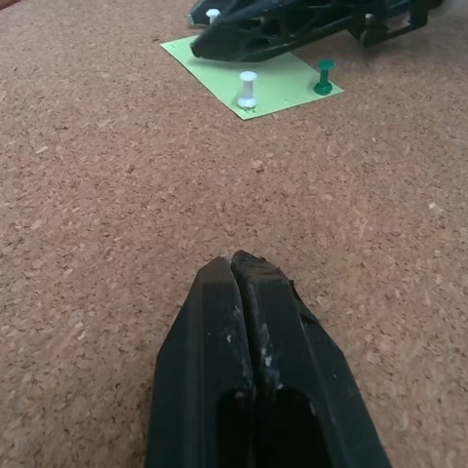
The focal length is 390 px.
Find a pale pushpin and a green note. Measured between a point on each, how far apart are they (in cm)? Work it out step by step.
Pale pushpin: pixel (246, 101), depth: about 15.4 cm
Green note: pixel (285, 83), depth: about 16.7 cm
Offset in the image plane: about 2.3 cm
Depth offset = 16.7 - 15.4 = 1.3 cm
Straight-line distance = sqrt(offset in the image plane^2 + depth offset^2) = sqrt(2.3^2 + 1.3^2) = 2.6 cm
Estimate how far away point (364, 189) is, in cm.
12.8
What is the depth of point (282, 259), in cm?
11.0
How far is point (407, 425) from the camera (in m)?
0.083
